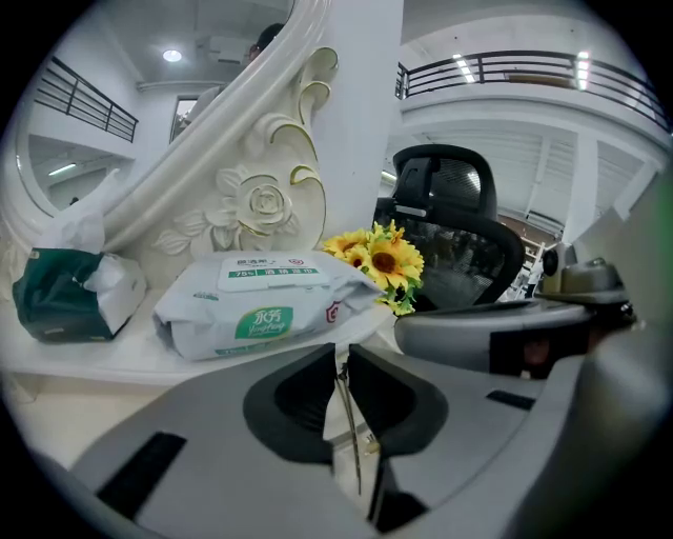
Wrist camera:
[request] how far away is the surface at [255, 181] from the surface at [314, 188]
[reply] 75 millimeters
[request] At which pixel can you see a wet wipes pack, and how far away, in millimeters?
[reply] [263, 306], 95 millimeters
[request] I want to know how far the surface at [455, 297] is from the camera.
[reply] 347 millimeters
